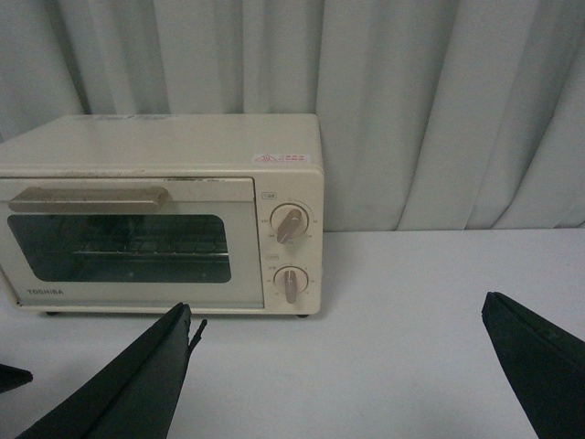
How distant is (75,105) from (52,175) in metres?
0.215

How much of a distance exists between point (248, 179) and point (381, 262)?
30.2 cm

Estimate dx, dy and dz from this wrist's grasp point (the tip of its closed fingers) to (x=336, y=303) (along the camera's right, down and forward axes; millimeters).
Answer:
(50, 82, 378)

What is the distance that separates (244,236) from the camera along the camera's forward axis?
0.364 m

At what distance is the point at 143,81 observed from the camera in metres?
0.486

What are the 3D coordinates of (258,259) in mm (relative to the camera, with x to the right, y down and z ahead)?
(-36, 37, 380)

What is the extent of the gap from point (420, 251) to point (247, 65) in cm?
37.8

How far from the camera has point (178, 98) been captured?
1.597ft

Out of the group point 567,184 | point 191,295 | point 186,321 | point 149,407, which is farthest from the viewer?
point 567,184

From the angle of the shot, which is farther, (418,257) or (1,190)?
(418,257)

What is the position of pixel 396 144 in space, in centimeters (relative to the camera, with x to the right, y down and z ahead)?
(15.1, -11.5, 53.0)

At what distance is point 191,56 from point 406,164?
13.18 inches

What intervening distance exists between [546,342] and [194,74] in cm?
48.3

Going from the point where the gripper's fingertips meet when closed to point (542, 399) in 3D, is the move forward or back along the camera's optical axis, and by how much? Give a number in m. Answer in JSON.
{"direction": "back", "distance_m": 0.020}

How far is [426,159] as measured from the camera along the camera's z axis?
1.713ft

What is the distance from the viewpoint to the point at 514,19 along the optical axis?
1.353 feet

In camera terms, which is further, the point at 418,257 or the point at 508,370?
the point at 418,257

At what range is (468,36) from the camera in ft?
1.392

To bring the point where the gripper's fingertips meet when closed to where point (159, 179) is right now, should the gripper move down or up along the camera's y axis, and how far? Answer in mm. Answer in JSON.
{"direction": "up", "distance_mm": 63}

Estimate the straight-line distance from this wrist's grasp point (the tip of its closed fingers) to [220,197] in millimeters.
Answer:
255

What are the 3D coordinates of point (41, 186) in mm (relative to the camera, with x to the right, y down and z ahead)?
(-235, -35, 337)

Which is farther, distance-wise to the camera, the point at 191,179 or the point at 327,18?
the point at 327,18

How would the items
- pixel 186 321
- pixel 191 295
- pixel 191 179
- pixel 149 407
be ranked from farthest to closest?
pixel 191 295 > pixel 191 179 > pixel 186 321 > pixel 149 407

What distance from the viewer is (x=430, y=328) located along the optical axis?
0.441 m

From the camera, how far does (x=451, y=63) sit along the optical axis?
0.444m

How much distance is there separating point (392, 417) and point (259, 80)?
41.7 centimetres

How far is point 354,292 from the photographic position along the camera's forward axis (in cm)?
49.8
